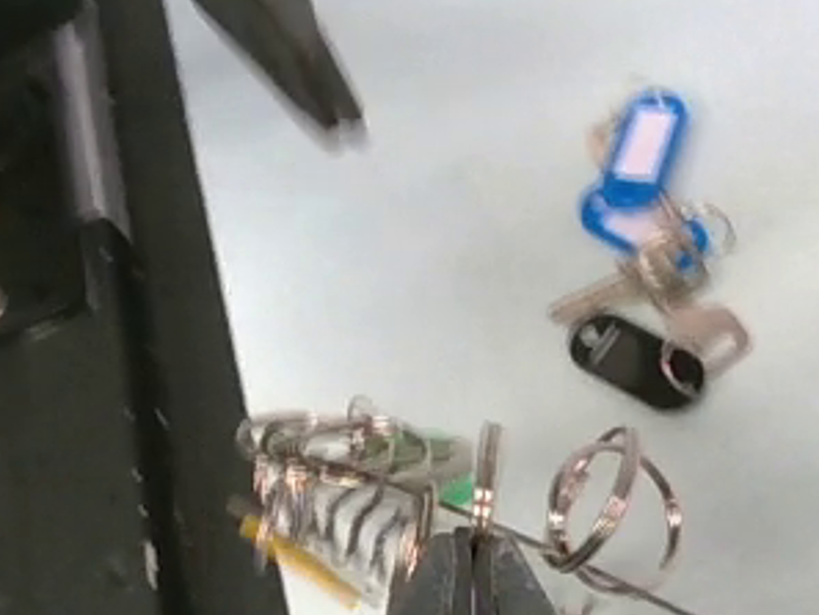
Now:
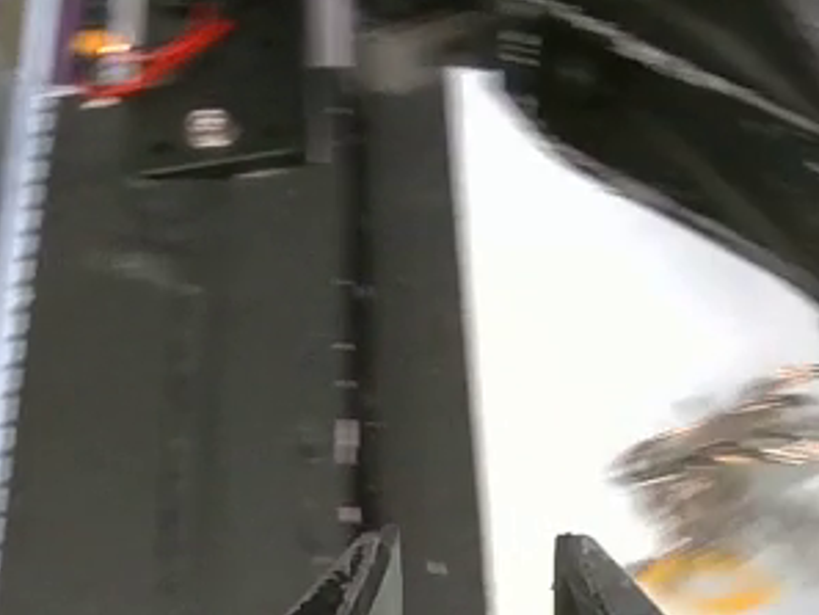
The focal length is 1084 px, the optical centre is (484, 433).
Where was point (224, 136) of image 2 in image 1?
[1, 304]
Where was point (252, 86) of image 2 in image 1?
[23, 250]
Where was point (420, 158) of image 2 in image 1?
[188, 282]
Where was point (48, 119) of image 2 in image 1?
out of view
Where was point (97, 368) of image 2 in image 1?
out of view
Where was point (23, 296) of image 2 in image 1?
out of view
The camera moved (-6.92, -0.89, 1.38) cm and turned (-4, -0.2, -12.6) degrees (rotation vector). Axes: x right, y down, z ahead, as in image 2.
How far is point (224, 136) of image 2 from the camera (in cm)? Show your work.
Same point in image 1: (1, 304)
Lens distortion: small
With the camera's turn undone = (1, 304) rotated by (4, 0.2, 12.6) degrees = (47, 124)
Disparity in x = 47 - 224 = -177 px
Pixels from centre = 47 - 484 = -437 px
Depth = (focal length · move right - pixels from centre · move ahead) / disparity = (1084 · (-6.92) - (-437) · 1.38) / (-177) = (-7501.28 - (-603.06)) / (-177) = -6898.22 / (-177) = 39.0 cm
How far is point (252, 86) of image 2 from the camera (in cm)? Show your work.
Same point in image 1: (23, 250)
Lens distortion: small
With the camera's turn undone = (23, 250) rotated by (4, 0.2, 12.6) degrees = (80, 74)
Disparity in x = 80 - 252 = -172 px
Pixels from centre = 80 - 484 = -404 px
Depth = (focal length · move right - pixels from centre · move ahead) / disparity = (1084 · (-6.92) - (-404) · 1.38) / (-172) = (-7501.28 - (-557.52)) / (-172) = -6943.76 / (-172) = 40.4 cm
